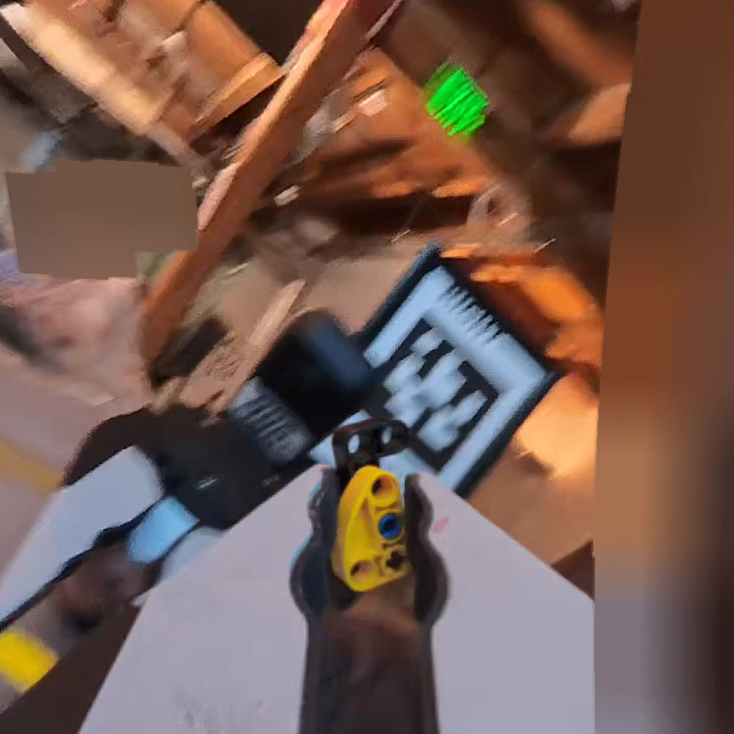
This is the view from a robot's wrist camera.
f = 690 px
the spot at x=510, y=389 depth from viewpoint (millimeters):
899
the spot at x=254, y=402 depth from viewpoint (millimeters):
327
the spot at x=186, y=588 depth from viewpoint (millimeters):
93
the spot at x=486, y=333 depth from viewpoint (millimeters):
890
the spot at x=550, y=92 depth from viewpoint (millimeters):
4340
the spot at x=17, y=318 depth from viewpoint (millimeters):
850
